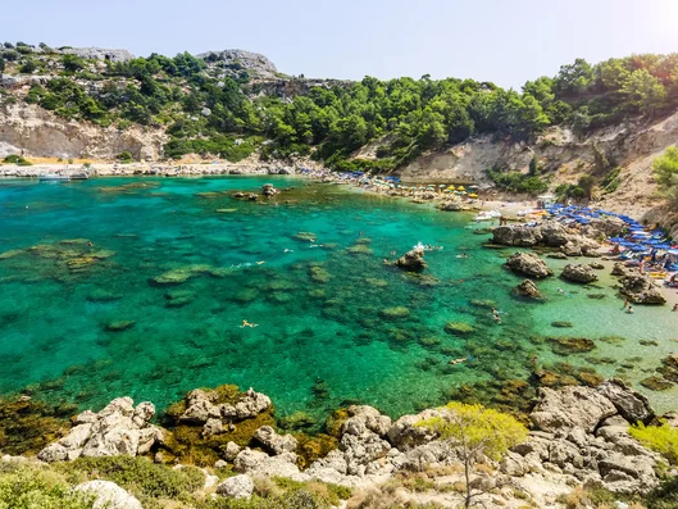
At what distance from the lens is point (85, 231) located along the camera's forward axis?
54.4 metres

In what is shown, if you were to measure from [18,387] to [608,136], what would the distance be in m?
94.0

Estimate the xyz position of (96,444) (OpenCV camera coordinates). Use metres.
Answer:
(-10.94, 8.57, 17.43)

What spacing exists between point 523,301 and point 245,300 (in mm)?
25443

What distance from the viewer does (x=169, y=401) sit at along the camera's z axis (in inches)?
880

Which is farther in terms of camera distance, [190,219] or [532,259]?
[190,219]

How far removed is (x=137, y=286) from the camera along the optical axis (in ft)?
121

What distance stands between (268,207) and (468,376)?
182 feet

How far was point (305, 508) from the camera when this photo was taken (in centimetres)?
1263

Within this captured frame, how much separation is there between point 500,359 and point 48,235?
5718 cm

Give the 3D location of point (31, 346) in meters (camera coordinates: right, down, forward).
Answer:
(-21.36, 6.41, 26.78)

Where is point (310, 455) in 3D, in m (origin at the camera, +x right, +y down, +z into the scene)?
(-1.37, 9.81, 18.87)

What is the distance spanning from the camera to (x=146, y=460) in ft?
50.3

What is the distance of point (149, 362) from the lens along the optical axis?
2570 centimetres

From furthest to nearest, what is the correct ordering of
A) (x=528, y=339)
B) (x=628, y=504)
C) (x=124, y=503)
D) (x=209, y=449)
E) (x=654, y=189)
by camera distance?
(x=654, y=189), (x=528, y=339), (x=209, y=449), (x=628, y=504), (x=124, y=503)

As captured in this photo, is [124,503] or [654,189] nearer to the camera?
[124,503]

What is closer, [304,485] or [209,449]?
[304,485]

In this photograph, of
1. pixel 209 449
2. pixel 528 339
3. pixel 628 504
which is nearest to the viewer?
pixel 628 504

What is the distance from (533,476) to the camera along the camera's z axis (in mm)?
16196

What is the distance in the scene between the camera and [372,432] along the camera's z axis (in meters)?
19.9

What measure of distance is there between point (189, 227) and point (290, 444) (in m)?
46.4

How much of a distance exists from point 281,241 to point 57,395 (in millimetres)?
32850

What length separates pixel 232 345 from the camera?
2809 cm
